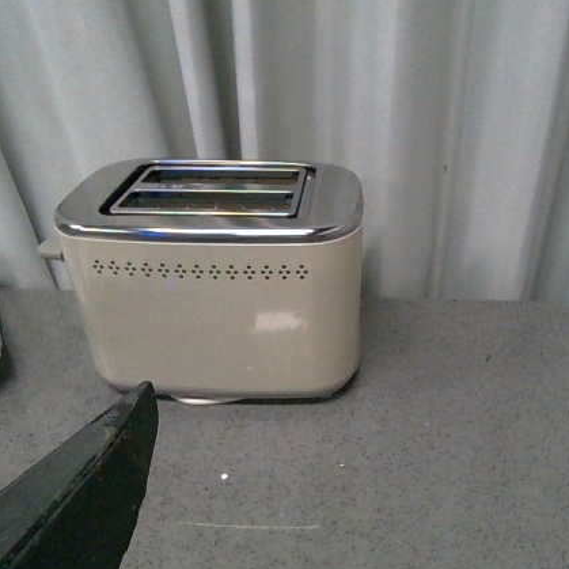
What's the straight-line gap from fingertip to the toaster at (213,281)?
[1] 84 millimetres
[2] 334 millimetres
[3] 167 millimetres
[2] 334 millimetres
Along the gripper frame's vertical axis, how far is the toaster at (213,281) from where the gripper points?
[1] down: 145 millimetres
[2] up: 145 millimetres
[1] down: 145 millimetres
